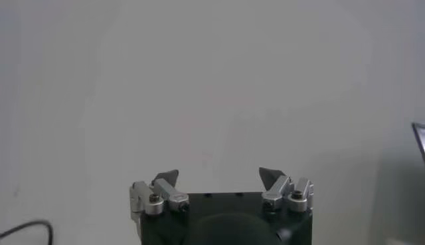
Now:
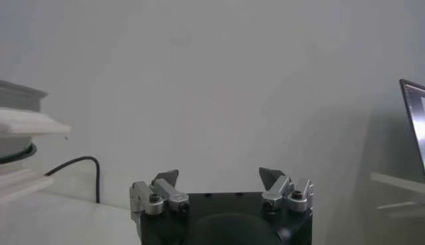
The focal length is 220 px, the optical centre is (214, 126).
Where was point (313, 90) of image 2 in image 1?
[311, 134]
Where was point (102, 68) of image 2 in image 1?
[65, 110]
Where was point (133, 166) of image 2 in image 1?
[96, 228]
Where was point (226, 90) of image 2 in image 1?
[210, 135]
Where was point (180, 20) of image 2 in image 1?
[157, 56]
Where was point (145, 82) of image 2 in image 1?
[115, 126]
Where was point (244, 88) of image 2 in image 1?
[231, 132]
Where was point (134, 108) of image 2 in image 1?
[100, 158]
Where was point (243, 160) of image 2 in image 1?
hidden
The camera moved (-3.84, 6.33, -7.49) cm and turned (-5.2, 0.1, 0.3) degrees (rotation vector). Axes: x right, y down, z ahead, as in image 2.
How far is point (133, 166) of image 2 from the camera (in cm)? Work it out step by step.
Same point in image 1: (96, 228)
Lens distortion: small
With the camera's turn undone = (96, 228) rotated by (5.2, -0.1, -0.3) degrees = (100, 205)
Shift in y = 205 - 166 = 39 px
Pixels from centre = 205 - 126 = 79 px
Depth = (focal length * move down - pixels from centre * move ahead) / shift = (220 * 6.33 - 79 * (-7.49)) / 39 = (1392.6 - (-591.71)) / 39 = 1984.31 / 39 = 50.9 cm
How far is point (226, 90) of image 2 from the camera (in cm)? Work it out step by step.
Same point in image 1: (210, 135)
Lens distortion: small
With the camera's turn undone = (210, 135) rotated by (5.2, -0.1, -0.3) degrees = (210, 115)
Shift in y = 115 - 90 = 25 px
Pixels from centre = 115 - 126 = -11 px
Depth = (focal length * move down - pixels from centre * move ahead) / shift = (220 * 6.33 - (-11) * (-7.49)) / 25 = (1392.6 - 82.39) / 25 = 1310.21 / 25 = 52.4 cm
